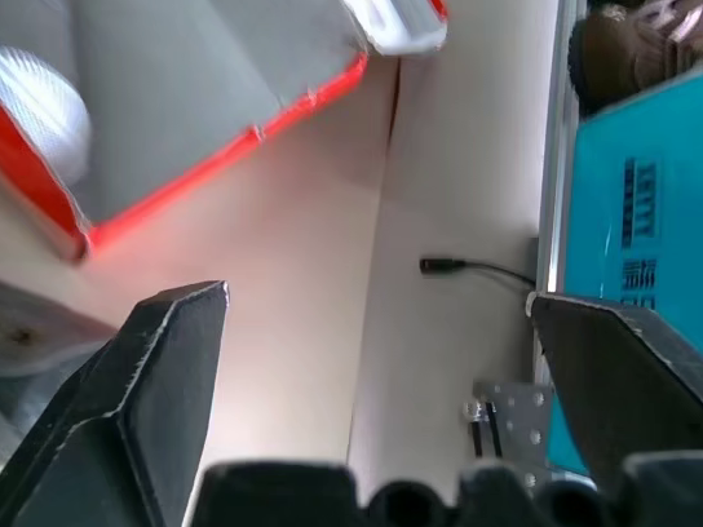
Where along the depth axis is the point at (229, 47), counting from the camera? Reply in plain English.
27.8 cm from the camera.

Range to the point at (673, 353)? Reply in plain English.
About 6.8 cm.

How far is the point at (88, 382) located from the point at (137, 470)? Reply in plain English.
About 1.2 cm.

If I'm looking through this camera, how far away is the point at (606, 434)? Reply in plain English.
That's 7.7 cm.

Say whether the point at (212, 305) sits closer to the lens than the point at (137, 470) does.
No.

